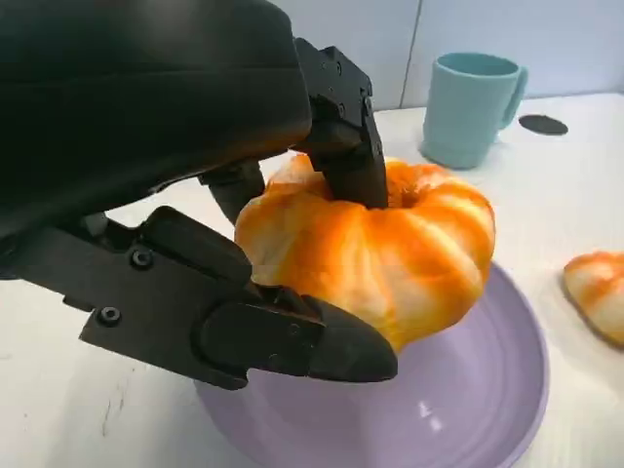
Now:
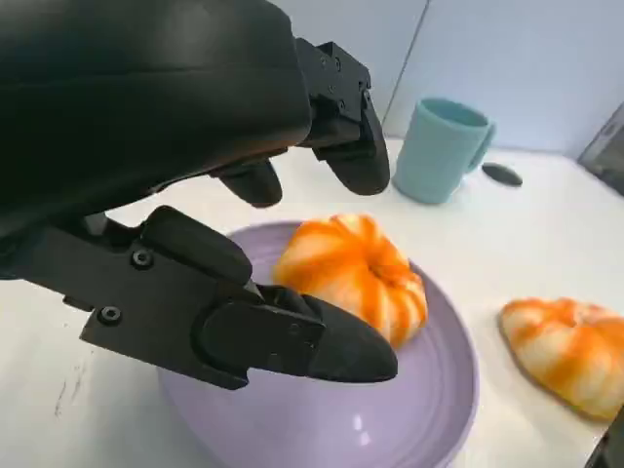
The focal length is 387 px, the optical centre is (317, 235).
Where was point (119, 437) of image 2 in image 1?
[170, 450]
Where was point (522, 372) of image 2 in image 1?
[597, 336]
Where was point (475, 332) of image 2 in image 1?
[536, 298]
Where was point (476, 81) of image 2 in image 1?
[498, 27]
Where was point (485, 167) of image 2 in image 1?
[522, 119]
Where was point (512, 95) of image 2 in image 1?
[541, 35]
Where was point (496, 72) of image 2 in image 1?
[520, 13]
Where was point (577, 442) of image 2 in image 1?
out of view
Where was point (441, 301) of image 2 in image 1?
[492, 269]
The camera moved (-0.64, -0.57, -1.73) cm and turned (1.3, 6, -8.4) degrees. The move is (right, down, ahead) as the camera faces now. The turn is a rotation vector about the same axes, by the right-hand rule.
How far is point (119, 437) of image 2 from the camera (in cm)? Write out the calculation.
Match in image 1: (170, 450)
Lens distortion: small
Without the rotation = (170, 450) rotated by (-1.3, -6, 8.4) degrees = (86, 445)
Shift in x = 86 - 119 = -33 px
Pixels from centre = 86 - 317 = -231 px
Depth = (focal length · move right - pixels from centre · move ahead) / shift = (387 · (-0.64) - (-231) · (-1.73)) / (-33) = (-247.68 - 399.63) / (-33) = -647.31 / (-33) = 19.6 cm
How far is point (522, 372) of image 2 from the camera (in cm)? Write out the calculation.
Match in image 1: (597, 336)
Lens distortion: small
Without the rotation = (597, 336) rotated by (-1.3, -6, 8.4) degrees = (524, 373)
Shift in x = 524 - 522 = 2 px, too small to triangulate
Depth ≈ 27.9 cm
